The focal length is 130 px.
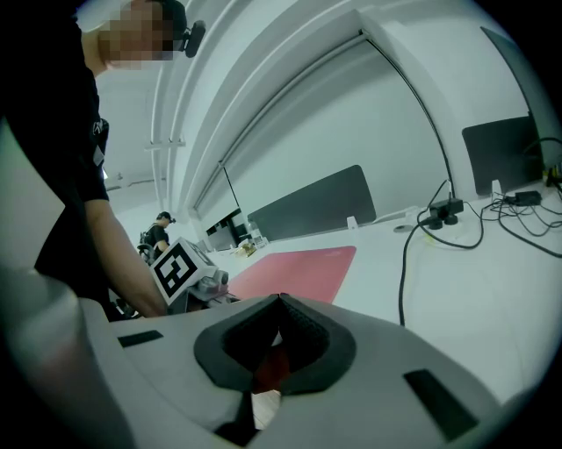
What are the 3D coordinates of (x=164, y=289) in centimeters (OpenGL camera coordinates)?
(-13.8, -7.5, -11.9)

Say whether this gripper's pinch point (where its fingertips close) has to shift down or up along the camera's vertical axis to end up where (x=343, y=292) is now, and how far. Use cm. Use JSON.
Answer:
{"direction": "down", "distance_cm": 7.5}

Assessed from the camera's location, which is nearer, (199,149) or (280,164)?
(280,164)

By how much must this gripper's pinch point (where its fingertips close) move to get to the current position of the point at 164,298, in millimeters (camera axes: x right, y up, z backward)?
(-129, -31, -8)

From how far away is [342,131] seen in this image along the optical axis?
2.048 feet

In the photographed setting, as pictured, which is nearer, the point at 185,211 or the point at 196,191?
the point at 196,191

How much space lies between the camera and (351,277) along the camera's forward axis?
0.263 meters

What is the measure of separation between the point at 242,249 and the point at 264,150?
2.685 ft

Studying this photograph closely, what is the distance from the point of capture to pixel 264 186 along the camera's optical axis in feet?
3.806

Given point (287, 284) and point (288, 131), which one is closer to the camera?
point (287, 284)

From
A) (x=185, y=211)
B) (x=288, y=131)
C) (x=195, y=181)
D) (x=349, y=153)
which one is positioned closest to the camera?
(x=349, y=153)

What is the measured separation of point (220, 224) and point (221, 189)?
2.321 ft

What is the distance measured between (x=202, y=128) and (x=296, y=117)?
946 mm

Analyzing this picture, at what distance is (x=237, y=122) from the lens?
0.944m

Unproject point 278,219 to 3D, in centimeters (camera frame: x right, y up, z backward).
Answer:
(-1.1, 4.5, -80.3)

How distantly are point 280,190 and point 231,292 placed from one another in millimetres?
859

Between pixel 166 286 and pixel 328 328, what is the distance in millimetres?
173

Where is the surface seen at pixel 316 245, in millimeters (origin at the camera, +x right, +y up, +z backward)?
(151, -76, -545)

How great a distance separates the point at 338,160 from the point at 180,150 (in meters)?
1.939

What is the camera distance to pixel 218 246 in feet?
5.418

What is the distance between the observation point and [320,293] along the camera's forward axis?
257mm

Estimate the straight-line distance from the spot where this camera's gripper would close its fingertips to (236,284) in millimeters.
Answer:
418

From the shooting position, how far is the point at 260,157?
107.4 cm

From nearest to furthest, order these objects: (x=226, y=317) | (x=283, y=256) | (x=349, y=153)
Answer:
(x=226, y=317) → (x=283, y=256) → (x=349, y=153)

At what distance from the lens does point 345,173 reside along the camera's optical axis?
0.480 meters

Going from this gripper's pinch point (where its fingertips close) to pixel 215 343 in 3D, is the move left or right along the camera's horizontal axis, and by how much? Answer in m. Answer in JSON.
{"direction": "left", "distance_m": 0.020}

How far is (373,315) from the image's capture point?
153mm
